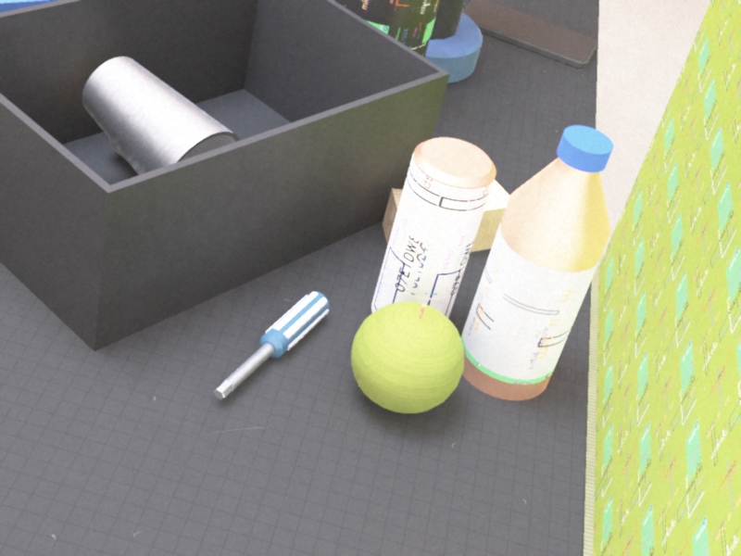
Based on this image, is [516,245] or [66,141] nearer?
[516,245]

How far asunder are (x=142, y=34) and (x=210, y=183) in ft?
0.721

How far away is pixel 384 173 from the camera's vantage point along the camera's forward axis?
84.9cm

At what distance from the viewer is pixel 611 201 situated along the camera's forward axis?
2613 millimetres

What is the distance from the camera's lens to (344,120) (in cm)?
77.1

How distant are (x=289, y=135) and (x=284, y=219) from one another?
72 millimetres

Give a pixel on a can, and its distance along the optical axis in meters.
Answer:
[435, 224], 0.720 meters

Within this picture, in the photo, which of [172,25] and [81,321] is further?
[172,25]

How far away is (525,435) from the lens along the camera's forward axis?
2.411ft

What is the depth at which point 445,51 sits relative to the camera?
3.467 ft

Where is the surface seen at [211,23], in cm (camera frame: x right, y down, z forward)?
(-12.6, -20.1, 91.7)

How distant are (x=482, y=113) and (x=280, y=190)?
345mm

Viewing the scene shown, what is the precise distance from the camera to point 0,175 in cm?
71.8

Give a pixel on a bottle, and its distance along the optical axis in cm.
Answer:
(539,271), 69.4 cm

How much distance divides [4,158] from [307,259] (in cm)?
22.4

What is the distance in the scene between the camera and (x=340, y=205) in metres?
0.828

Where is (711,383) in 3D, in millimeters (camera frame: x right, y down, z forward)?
(421, 130, 1430)

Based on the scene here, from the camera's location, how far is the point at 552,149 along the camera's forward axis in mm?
1029

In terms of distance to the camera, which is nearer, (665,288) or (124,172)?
(124,172)
